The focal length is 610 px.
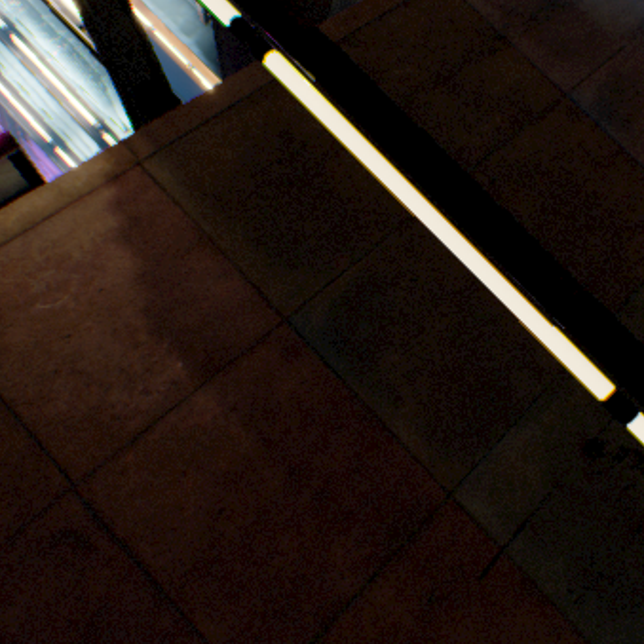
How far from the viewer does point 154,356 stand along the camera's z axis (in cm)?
399

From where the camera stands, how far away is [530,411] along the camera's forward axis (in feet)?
12.9

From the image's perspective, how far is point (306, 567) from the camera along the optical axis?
3.62 m

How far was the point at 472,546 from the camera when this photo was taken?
3.66 meters

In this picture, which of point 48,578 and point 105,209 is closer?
point 48,578

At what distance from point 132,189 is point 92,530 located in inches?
84.0

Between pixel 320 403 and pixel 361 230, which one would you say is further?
pixel 361 230

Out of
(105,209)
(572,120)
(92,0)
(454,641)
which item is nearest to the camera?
(454,641)

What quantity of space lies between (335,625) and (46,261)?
9.19 feet

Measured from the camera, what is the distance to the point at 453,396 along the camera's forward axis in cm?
394

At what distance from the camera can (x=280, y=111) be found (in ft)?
15.0

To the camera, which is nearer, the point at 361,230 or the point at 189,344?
the point at 189,344

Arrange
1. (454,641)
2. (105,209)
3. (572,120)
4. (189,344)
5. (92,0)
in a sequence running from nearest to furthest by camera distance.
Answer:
(454,641) → (189,344) → (105,209) → (572,120) → (92,0)

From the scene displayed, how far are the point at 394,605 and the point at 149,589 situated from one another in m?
1.34

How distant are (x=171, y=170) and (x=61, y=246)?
0.84 m

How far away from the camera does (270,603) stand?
356 cm

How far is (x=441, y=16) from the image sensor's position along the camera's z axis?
4.94 metres

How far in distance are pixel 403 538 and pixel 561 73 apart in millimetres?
3923

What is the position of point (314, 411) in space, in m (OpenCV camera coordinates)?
(-0.01, 0.55, 3.90)

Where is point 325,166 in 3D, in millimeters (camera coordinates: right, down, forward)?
(60, -1136, 4445)

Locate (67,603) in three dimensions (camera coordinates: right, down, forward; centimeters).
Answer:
(-128, 146, 357)

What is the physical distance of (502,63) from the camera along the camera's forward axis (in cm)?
482

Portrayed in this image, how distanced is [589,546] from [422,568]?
1.09 m
